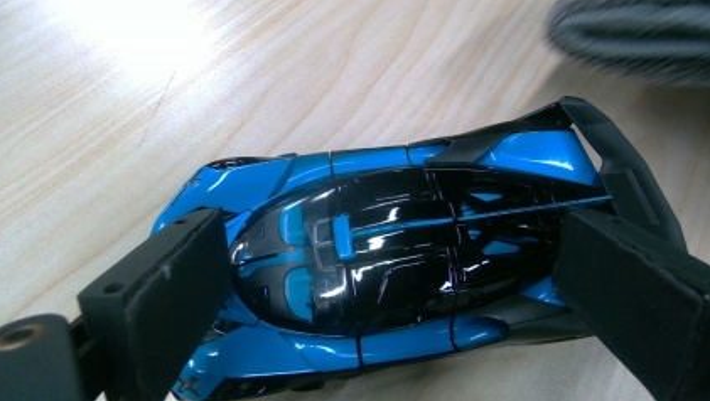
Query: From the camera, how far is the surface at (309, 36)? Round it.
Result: About 17 cm.
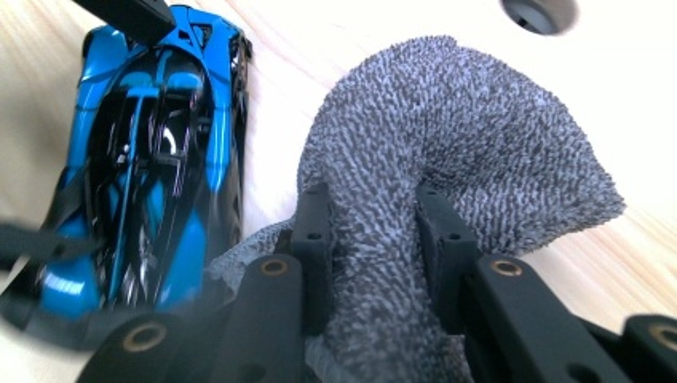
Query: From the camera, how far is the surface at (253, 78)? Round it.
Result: About 18 cm.
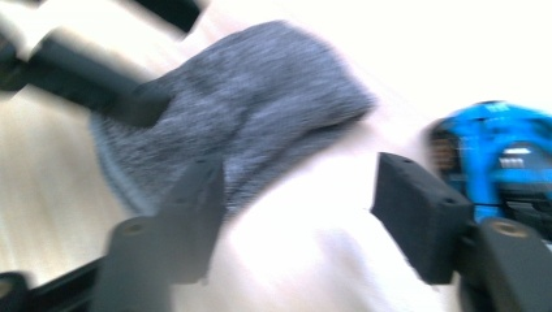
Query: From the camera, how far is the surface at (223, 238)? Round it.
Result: About 15 cm.
